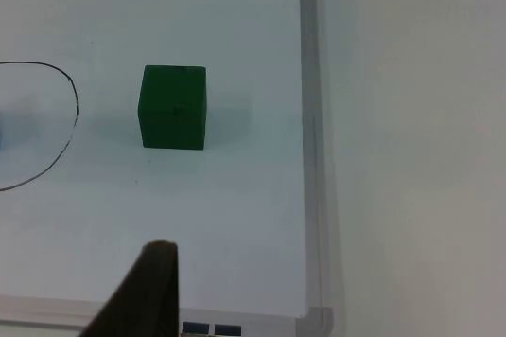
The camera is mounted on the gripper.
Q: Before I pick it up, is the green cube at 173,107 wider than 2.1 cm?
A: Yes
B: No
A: A
